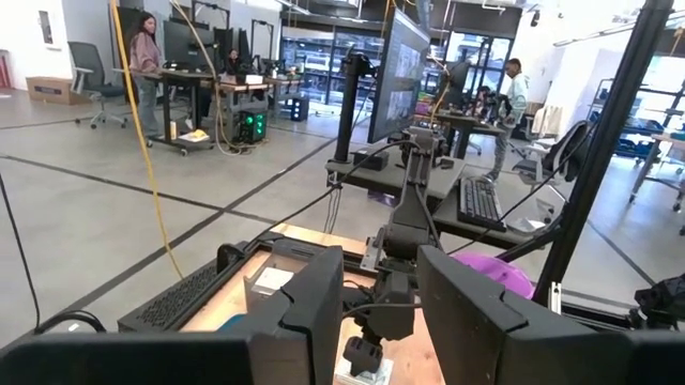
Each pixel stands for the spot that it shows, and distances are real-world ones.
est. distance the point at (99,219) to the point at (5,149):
2.25 m
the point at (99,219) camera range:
2.71 m
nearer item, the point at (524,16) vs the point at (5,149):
The point at (5,149)
